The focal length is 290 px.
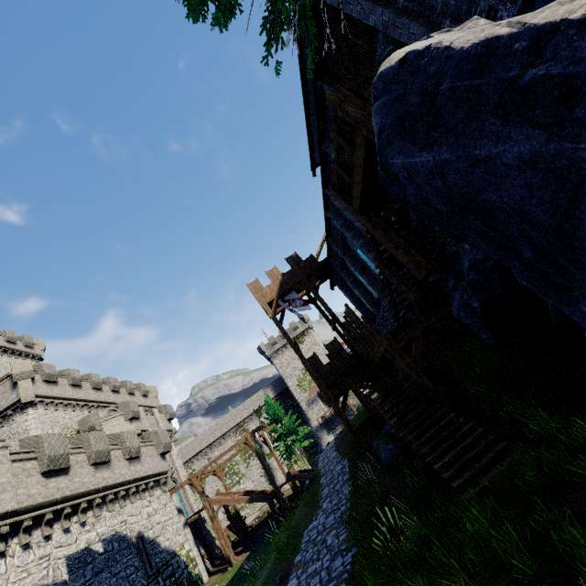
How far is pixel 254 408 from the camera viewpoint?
55562 mm

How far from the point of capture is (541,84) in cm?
176

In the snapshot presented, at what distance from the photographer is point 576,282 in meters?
2.93

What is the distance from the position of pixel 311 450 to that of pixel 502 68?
57.8 metres

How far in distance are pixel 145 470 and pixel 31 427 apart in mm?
12186

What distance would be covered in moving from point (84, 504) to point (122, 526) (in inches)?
121

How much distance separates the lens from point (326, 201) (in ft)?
59.3

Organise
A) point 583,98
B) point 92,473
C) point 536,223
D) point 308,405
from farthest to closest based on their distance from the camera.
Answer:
point 308,405 → point 92,473 → point 536,223 → point 583,98

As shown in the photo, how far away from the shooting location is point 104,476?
56.1ft

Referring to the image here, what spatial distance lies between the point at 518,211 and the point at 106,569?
21.8 m

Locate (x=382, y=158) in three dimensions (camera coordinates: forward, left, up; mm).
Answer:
(3221, -981, 1474)

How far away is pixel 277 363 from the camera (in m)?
55.8

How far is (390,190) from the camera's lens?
3.55m

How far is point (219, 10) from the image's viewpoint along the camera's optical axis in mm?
6164

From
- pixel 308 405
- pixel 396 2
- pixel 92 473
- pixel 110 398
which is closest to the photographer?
pixel 396 2

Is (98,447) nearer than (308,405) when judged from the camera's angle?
Yes

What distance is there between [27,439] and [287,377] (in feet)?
140

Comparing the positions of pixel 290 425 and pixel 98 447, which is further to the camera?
pixel 290 425

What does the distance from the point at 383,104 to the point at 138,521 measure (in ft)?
79.4

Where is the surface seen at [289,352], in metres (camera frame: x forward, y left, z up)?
(56.44, 0.62, -11.38)

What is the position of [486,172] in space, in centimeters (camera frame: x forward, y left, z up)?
(234, -155, 96)

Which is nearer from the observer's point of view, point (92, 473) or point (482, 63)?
point (482, 63)

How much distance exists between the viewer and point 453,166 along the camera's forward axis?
2.54m
